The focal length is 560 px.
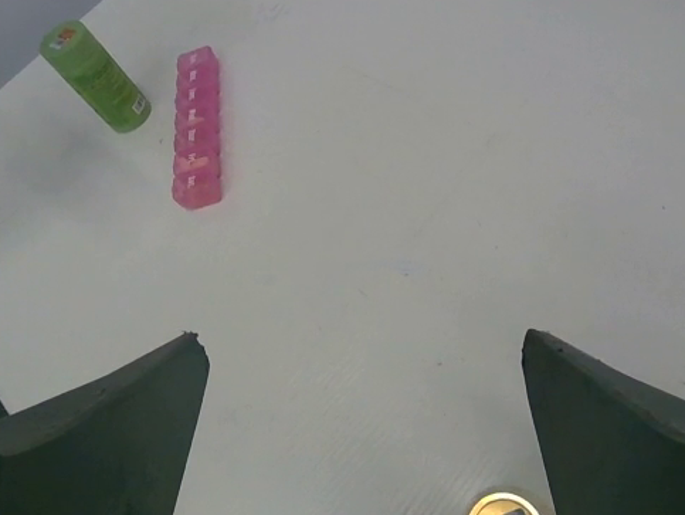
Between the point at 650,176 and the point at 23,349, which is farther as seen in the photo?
the point at 23,349

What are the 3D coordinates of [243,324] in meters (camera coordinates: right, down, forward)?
(-0.081, 0.054, 0.450)

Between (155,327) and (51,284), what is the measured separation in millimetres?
133

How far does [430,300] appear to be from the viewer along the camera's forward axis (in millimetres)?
415

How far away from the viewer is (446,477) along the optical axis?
350mm

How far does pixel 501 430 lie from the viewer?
0.356 metres

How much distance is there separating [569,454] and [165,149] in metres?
0.542

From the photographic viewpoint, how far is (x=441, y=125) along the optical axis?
491 millimetres

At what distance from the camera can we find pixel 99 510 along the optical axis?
9.0 cm

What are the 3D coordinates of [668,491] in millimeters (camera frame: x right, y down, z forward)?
(47, 33, 75)

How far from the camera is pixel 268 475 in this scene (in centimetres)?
38.2

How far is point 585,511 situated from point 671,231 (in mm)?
349

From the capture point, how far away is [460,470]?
13.77 inches

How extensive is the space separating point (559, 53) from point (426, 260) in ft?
0.778

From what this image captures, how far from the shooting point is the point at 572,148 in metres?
0.443

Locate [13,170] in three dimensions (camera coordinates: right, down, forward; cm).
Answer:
(-36.8, -9.6, 62.8)

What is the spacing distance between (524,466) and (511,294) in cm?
12.2

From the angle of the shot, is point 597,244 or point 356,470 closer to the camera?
point 356,470

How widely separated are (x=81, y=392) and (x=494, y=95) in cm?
46.2

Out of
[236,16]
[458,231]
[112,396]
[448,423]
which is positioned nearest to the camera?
[112,396]

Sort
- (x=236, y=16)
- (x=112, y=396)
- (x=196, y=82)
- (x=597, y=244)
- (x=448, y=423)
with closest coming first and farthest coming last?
1. (x=112, y=396)
2. (x=448, y=423)
3. (x=597, y=244)
4. (x=196, y=82)
5. (x=236, y=16)

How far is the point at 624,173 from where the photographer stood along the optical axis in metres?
0.420

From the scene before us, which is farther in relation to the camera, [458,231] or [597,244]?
[458,231]
